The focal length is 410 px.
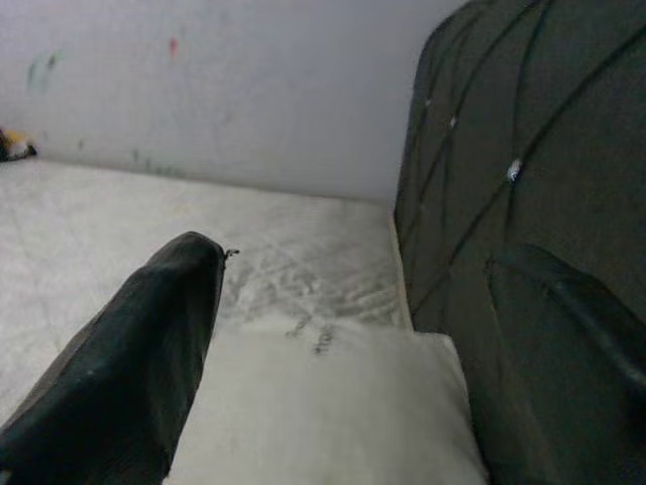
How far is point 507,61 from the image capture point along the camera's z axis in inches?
17.20

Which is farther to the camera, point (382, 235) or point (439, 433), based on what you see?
point (382, 235)

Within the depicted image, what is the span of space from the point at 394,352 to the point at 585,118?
0.28 m

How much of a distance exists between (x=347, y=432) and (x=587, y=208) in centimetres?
24.3

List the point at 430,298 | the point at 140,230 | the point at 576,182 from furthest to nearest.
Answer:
the point at 140,230 → the point at 430,298 → the point at 576,182

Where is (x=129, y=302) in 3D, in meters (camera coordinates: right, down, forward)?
(-0.032, 0.011, 0.068)

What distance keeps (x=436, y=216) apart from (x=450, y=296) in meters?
0.17

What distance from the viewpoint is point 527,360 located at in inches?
3.34

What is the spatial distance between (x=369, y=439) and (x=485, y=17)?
54.4cm

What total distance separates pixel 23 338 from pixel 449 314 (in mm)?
615

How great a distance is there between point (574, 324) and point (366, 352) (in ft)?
1.25

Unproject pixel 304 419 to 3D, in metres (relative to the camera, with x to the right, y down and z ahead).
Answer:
(-0.014, 0.150, 0.336)

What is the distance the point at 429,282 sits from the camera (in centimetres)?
64.7

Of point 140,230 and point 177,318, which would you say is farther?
point 140,230

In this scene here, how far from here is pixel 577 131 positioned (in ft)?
0.95

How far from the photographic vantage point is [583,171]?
275 millimetres

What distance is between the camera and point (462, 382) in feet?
1.42

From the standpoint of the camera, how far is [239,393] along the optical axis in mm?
358

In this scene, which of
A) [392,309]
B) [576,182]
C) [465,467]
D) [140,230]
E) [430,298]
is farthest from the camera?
[140,230]

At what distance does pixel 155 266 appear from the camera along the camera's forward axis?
79 mm

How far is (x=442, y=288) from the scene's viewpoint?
22.43 inches

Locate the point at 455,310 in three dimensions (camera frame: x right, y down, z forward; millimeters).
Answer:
(164, 91, 504)

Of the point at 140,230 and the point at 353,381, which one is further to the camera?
the point at 140,230
